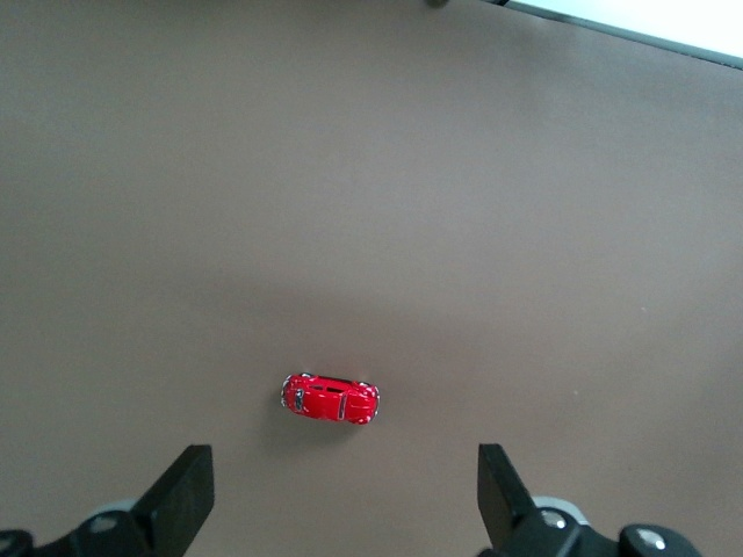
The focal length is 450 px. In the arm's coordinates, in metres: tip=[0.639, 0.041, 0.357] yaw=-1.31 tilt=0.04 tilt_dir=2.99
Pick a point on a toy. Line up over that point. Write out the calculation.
Toy: pixel (332, 397)
Where the gripper would land: (371, 298)
Gap right in the picture ≈ -0.044 m
Gap up in the picture ≈ -0.106 m
Picture right, in the arm's axes = (cos(yaw), sin(yaw)) = (cos(-1.31), sin(-1.31)) = (0.258, -0.966)
Picture up, in the arm's axes = (-sin(yaw), cos(yaw)) = (0.966, 0.258)
Move = gap right × picture right + gap up × picture up = -0.044 × (0.258, -0.966) + (-0.106) × (0.966, 0.258) = (-0.114, 0.015) m
Goal = tip + move = (0.639, 0.041) + (-0.114, 0.015) = (0.525, 0.056) m
Length of the move = √((-0.114)² + 0.015²) = 0.115 m
Lined up before moving (within 0.02 m)? 0.115 ≥ 0.02, so no
